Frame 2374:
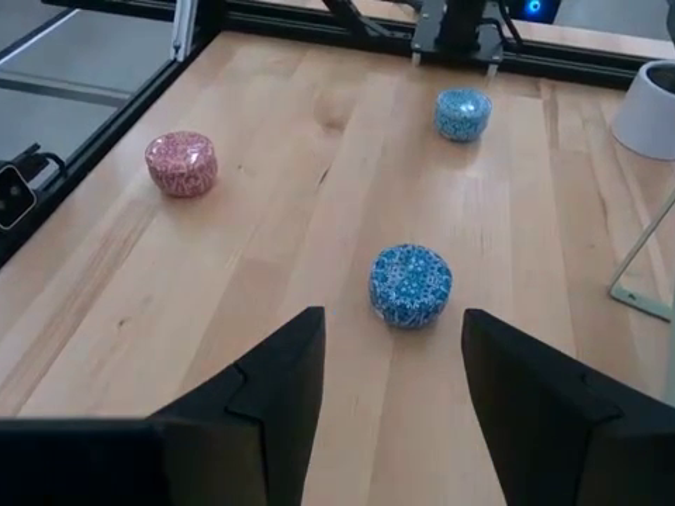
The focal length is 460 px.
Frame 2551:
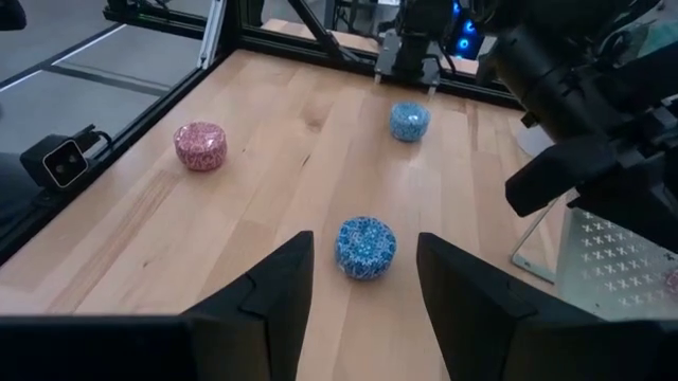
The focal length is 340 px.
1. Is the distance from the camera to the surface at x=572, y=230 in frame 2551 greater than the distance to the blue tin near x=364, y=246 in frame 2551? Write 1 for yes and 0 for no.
0
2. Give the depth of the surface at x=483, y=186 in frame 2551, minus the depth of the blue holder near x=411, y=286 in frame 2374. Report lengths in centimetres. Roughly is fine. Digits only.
15
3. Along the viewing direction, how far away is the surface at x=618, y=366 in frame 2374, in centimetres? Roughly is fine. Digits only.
34
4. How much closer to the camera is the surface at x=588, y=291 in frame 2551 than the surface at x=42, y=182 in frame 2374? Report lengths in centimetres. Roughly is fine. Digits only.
21
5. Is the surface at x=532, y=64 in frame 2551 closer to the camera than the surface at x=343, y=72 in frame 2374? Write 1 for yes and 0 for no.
1
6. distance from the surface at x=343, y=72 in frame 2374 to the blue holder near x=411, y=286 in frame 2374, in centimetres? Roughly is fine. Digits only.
39
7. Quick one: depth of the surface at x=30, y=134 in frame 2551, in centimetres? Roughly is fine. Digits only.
160
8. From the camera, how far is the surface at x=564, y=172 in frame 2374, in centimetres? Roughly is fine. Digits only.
49
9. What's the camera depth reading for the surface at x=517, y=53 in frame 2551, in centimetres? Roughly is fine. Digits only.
27
